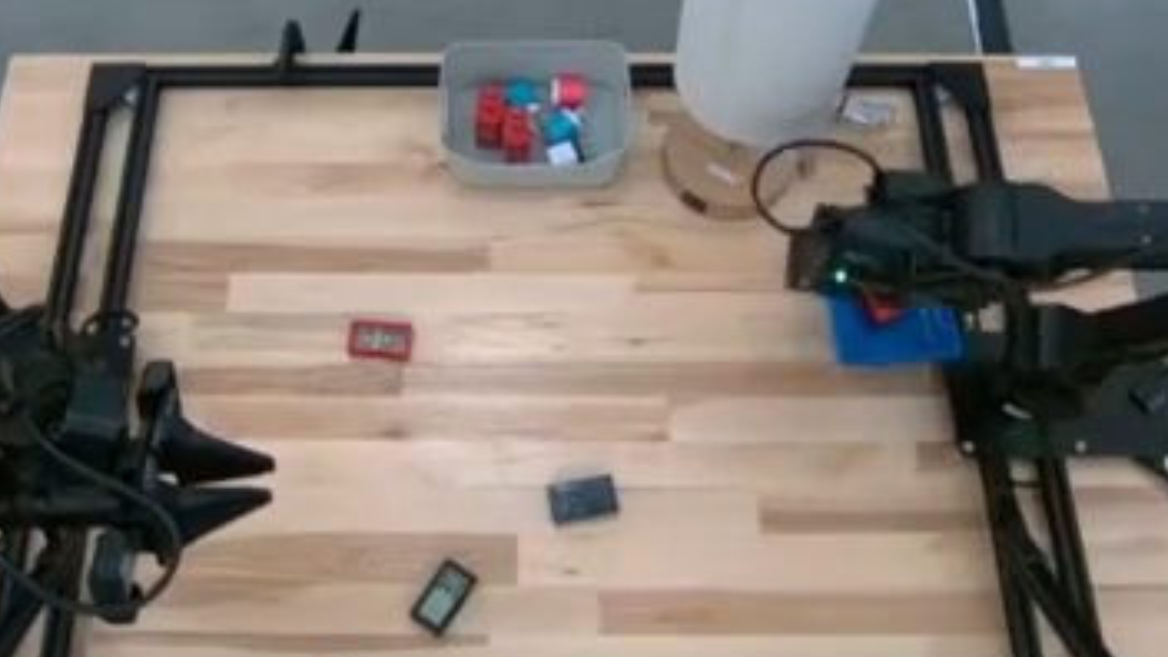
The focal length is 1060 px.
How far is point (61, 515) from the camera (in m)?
0.663
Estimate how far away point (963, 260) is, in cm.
74.9
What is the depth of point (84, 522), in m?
0.668
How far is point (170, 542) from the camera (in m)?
0.676
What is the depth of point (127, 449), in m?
0.693
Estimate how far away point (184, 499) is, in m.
0.666
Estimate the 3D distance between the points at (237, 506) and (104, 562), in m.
0.091
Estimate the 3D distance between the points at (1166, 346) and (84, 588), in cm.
79.3
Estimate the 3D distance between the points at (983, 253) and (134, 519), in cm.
58.5
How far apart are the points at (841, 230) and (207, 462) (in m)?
0.485
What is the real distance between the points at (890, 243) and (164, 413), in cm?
53.8
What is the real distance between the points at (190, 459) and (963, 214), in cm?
56.3
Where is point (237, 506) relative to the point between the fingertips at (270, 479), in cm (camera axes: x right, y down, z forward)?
-1.7, 1.2, -2.0
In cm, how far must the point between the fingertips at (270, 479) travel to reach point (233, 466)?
3.0
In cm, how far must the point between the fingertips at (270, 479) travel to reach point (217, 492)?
3.7
